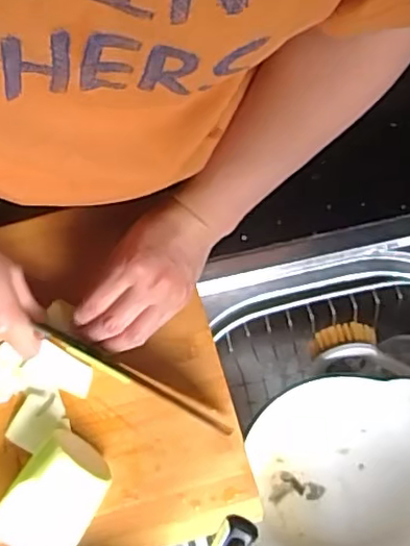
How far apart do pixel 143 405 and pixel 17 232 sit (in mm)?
183

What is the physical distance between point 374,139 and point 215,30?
35.0 cm

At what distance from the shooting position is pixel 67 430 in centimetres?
50.2

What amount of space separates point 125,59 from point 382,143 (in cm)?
36.0

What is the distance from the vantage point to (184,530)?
50.1 cm

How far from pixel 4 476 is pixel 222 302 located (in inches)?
9.31

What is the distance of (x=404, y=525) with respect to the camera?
595mm

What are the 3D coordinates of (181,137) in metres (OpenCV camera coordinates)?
(-0.016, -0.086, 0.410)

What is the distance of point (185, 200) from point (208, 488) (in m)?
0.227

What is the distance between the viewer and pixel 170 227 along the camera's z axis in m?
0.477

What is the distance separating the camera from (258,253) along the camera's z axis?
578 mm

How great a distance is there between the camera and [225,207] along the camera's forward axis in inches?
18.78

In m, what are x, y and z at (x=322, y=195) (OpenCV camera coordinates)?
(0.103, -0.069, 0.583)

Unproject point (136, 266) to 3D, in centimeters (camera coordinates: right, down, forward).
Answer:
(-5.0, -0.5, 45.4)

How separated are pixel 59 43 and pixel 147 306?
227 millimetres

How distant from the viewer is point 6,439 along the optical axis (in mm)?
506

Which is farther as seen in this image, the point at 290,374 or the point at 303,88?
the point at 290,374

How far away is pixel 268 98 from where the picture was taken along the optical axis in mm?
449

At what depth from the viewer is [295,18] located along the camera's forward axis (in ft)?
0.964
